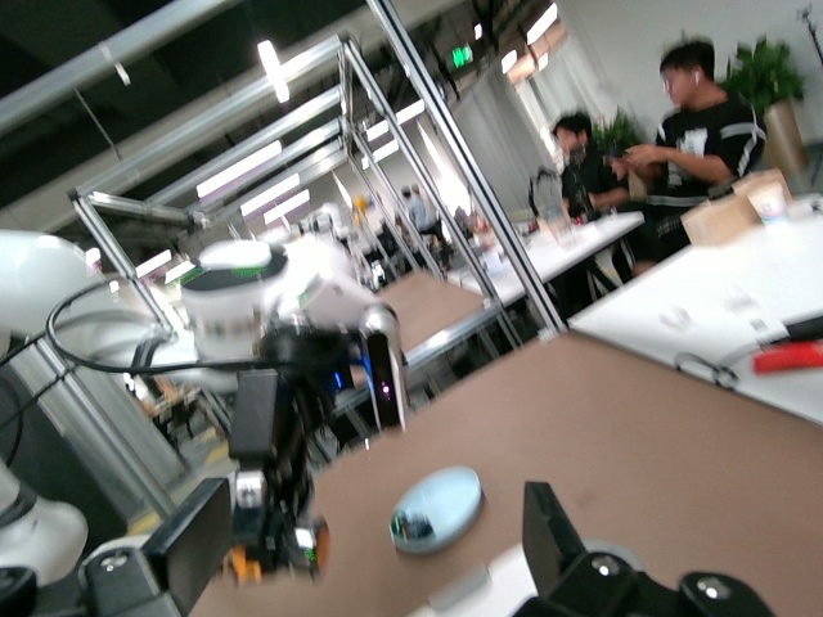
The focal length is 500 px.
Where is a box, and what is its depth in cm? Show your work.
Position in the image: (715, 221)
Edge pixels: (711, 202), (731, 241)
Size in the image = √((731 - 711)² + (241 - 202)²) = 44 px
Physical size ≈ 11.9 cm
Depth = focal length × physical size / size in the image = 500 × 11.9 / 44 = 135.2 cm
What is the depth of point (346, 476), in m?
1.32
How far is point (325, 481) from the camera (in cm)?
137.8
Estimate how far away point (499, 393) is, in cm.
128.6
